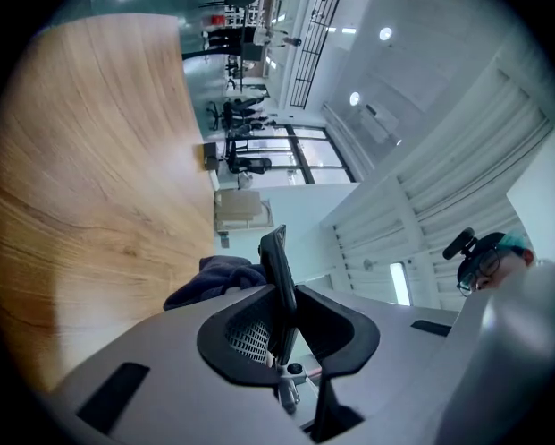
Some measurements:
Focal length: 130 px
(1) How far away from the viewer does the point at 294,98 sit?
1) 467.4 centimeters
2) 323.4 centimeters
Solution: 1
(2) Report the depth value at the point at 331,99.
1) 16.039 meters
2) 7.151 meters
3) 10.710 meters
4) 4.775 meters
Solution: 4
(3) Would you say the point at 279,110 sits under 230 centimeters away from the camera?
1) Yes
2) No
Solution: 2
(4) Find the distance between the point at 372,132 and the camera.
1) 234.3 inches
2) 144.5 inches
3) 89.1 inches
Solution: 2
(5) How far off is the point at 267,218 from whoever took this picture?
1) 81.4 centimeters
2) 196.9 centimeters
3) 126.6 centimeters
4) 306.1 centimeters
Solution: 4
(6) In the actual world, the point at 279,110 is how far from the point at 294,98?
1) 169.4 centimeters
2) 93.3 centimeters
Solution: 2
